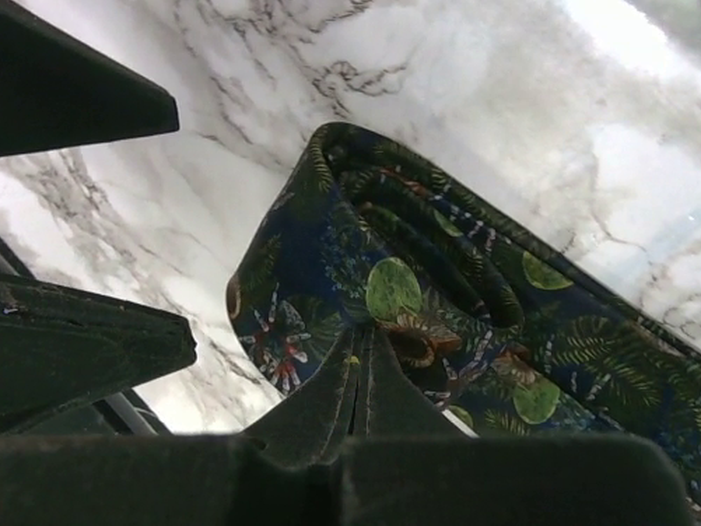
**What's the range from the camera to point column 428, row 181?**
178mm.

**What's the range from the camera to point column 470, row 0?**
163mm.

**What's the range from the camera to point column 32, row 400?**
108mm.

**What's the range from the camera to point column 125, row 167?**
252mm.

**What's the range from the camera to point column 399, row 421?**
84mm.

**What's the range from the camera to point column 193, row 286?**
251mm.

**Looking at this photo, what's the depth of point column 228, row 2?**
203mm.

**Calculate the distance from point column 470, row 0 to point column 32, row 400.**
153mm.

